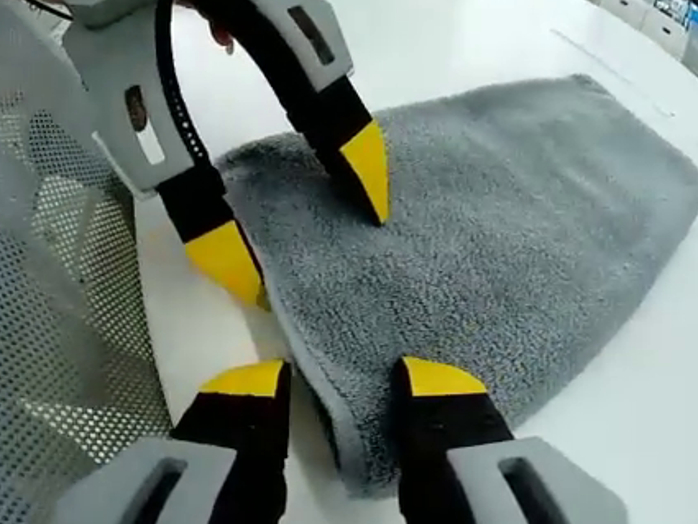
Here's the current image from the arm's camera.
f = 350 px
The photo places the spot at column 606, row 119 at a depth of 21.9 centimetres.
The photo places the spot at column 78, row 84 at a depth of 16.5 centimetres.
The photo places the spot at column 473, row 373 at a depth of 12.4 centimetres.
